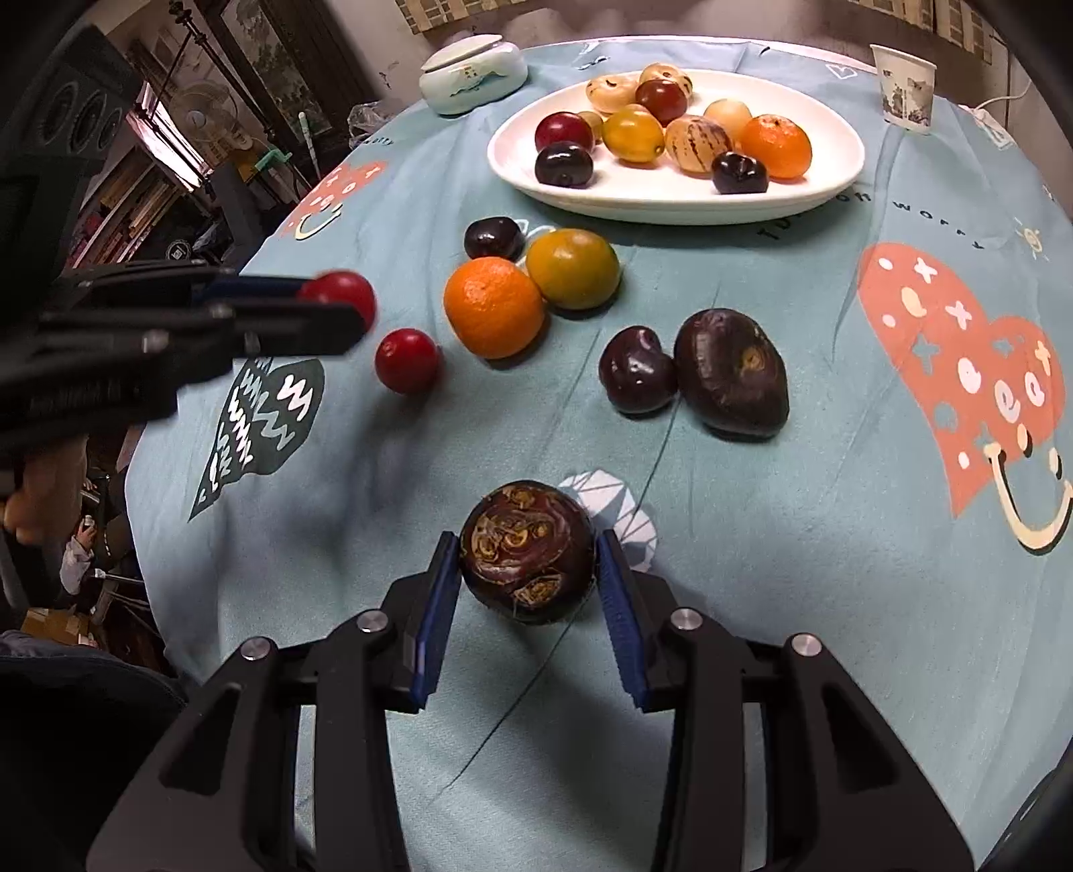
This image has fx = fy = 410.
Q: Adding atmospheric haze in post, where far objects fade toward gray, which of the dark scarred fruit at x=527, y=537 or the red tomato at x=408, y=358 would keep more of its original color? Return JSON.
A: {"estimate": "the dark scarred fruit"}
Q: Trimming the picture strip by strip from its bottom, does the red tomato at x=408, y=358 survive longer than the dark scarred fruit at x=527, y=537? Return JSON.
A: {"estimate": "yes"}
